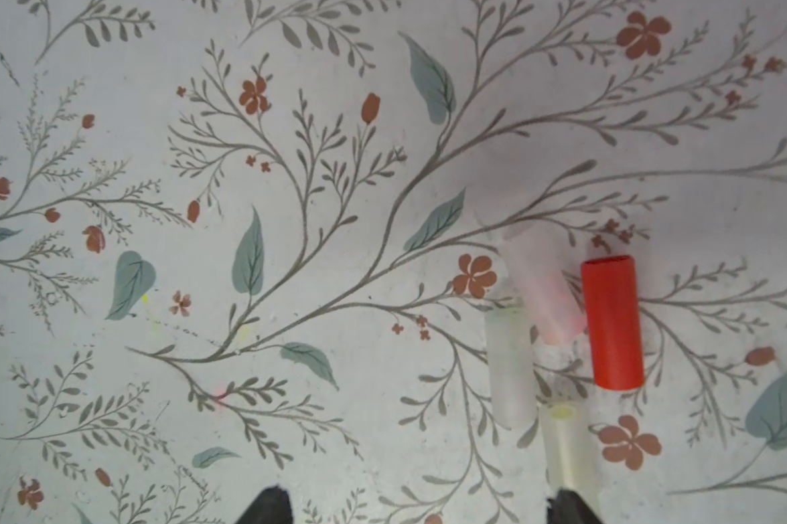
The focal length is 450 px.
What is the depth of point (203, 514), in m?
0.201
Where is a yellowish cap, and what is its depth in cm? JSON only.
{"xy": [566, 447], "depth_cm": 16.1}
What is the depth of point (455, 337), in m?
0.166
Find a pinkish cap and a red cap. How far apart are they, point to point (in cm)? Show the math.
Pinkish cap: at (543, 293), depth ≈ 15.7 cm
Red cap: at (612, 322), depth ≈ 13.9 cm
Offset in the image plane ≈ 1.8 cm
Depth offset = 15.7 − 13.9 = 1.8 cm
Total distance = √(offset in the image plane² + depth offset²) = √(1.8² + 1.8²) = 2.5 cm
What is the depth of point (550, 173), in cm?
15.3
